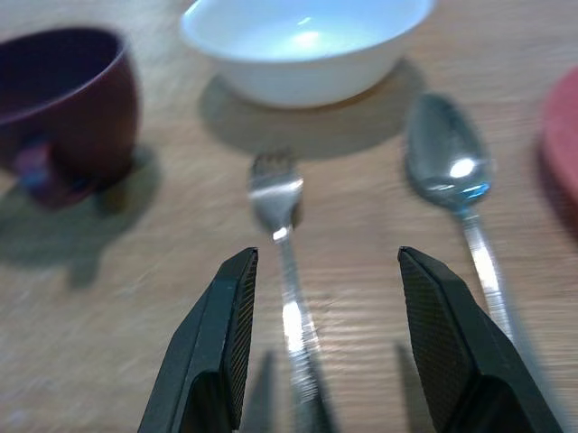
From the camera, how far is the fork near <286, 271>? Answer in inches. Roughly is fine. 6 inches
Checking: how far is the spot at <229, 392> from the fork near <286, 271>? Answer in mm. 88 millimetres
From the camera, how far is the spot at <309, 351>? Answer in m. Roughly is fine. 0.13 metres
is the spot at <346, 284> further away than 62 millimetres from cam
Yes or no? yes
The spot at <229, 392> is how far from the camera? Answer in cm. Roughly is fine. 7 centimetres
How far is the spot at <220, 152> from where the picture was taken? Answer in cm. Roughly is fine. 21 centimetres
